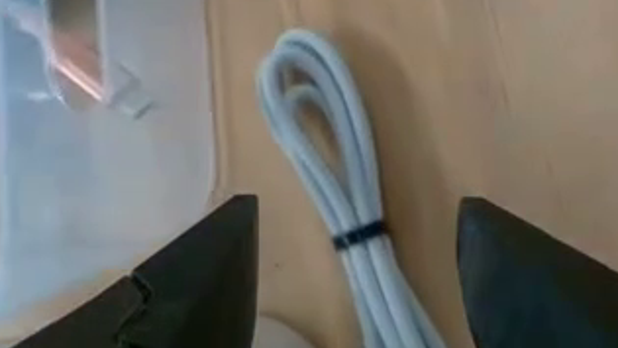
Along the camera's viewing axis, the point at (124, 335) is 63mm out.
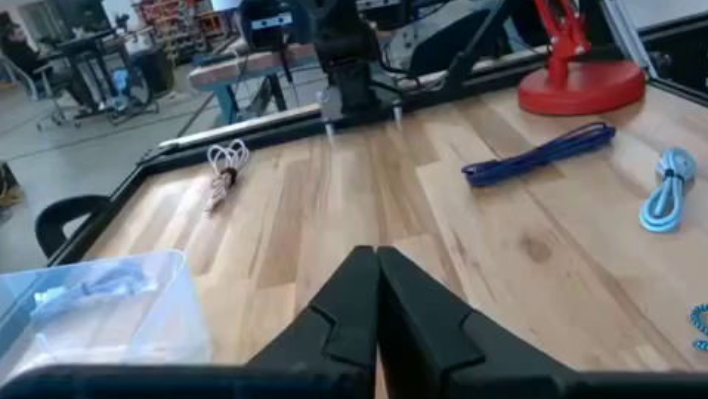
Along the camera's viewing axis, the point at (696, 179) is 414mm out.
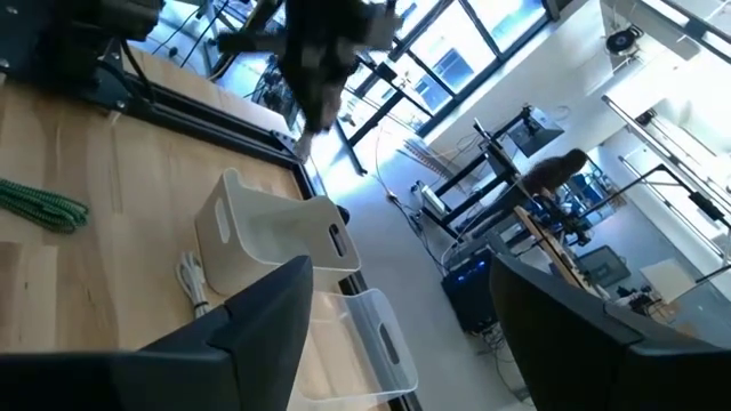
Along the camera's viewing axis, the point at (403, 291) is 2561mm out.
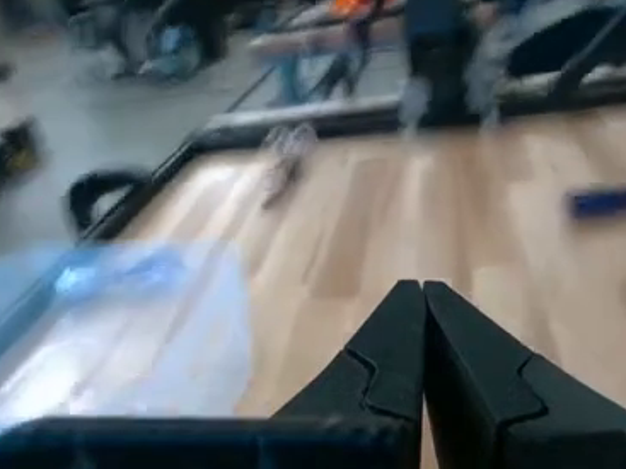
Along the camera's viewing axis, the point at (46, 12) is 5242mm out.
